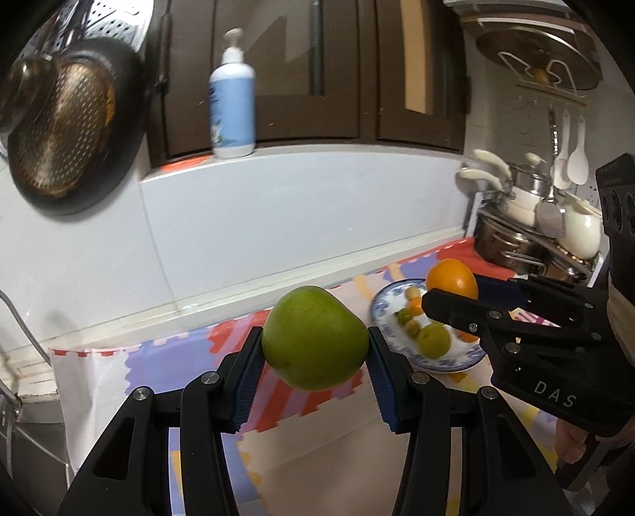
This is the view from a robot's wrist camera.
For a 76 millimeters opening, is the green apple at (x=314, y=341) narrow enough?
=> yes
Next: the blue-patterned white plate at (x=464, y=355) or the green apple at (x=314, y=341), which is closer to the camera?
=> Pretty sure it's the green apple.
